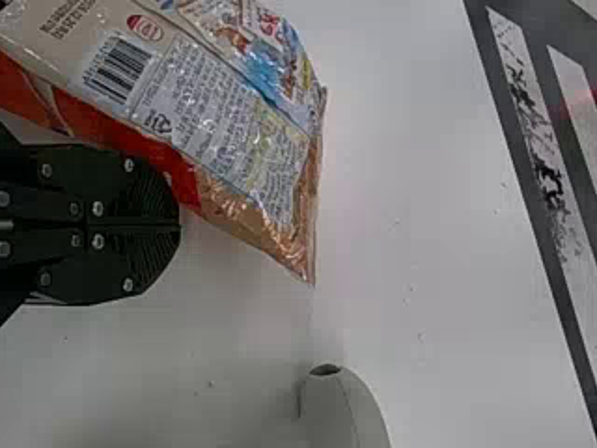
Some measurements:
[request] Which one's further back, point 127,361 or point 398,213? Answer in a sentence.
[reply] The farther one is point 398,213.
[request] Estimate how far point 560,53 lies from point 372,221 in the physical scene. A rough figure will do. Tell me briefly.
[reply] Looks like 355 cm.
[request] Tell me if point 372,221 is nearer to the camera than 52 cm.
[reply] Yes.
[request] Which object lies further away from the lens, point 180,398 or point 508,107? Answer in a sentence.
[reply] Point 508,107 is the farther one.
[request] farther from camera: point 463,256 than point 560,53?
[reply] No.
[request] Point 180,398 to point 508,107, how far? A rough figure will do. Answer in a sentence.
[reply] It's about 250 cm.
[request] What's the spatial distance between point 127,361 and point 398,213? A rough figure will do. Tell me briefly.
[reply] Estimated: 23 cm.
